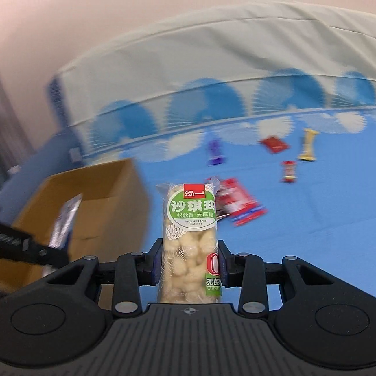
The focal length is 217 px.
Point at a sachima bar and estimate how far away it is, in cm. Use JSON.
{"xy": [190, 237], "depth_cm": 13.1}
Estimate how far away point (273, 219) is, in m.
0.384
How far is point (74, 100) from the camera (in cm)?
65.5
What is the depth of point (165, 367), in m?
0.035
